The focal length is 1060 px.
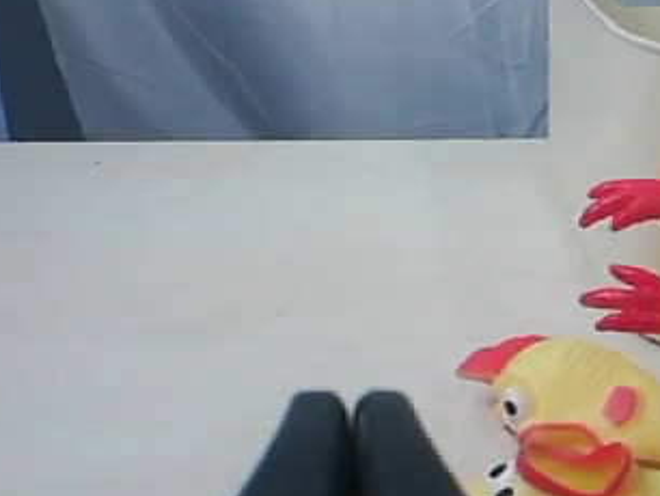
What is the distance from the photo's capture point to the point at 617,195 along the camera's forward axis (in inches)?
16.38

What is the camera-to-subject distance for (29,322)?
52.5 cm

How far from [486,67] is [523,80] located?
0.031 m

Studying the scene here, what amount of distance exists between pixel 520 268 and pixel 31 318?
25.0 centimetres

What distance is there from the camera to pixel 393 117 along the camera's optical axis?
891 mm

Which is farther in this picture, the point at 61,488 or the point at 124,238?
the point at 124,238

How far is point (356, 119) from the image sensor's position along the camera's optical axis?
0.904m

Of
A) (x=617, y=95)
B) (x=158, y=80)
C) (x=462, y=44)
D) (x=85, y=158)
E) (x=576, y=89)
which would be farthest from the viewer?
(x=158, y=80)

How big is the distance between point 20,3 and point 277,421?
68.2 centimetres

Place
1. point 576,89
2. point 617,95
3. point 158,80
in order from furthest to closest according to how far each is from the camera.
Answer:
point 158,80 > point 576,89 > point 617,95

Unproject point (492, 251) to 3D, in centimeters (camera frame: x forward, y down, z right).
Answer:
(57.3, 0.2, 8.8)

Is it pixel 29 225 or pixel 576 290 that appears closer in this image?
pixel 576 290

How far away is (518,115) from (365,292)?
0.370 meters

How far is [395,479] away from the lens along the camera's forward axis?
9.5cm

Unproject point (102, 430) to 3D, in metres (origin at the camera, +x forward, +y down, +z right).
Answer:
(0.451, 0.076, -0.095)

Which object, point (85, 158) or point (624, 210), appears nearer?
point (624, 210)

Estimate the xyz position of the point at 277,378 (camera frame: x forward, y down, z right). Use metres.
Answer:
(0.479, 0.058, -0.024)

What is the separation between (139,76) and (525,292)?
563mm

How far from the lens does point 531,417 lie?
0.421m

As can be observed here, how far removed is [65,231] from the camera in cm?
60.7

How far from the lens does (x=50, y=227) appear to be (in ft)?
2.010

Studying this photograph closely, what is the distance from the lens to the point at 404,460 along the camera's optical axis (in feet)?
0.326

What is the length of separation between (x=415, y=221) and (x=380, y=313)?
0.099 metres
